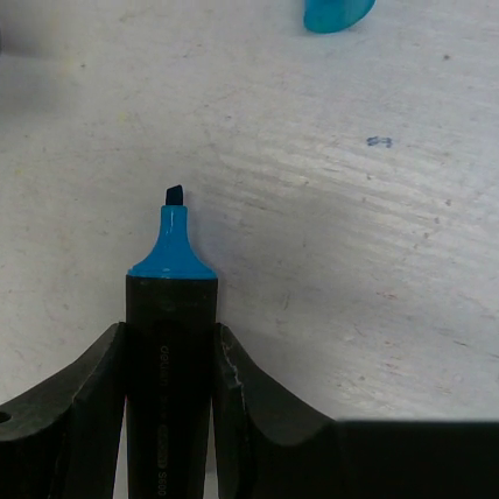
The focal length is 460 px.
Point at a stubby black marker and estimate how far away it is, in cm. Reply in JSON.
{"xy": [170, 297], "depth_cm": 13.4}
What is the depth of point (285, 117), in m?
0.14
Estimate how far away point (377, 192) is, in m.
0.13
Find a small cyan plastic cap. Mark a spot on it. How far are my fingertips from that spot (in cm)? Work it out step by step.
Where the fingertips would meet: pixel (171, 337), depth ≈ 14.9 cm
Small cyan plastic cap: pixel (325, 16), depth ≈ 12.7 cm
Ahead = object depth − fingertip depth = 12.7 − 14.9 = -2.2 cm
Right of the fingertips ≈ 4.4 cm
Down from the fingertips ≈ -9.2 cm
Distance = √(ahead² + right² + down²) = √((-2.2)² + 4.4² + (-9.2)²) = 10.4 cm
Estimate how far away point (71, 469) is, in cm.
7.8
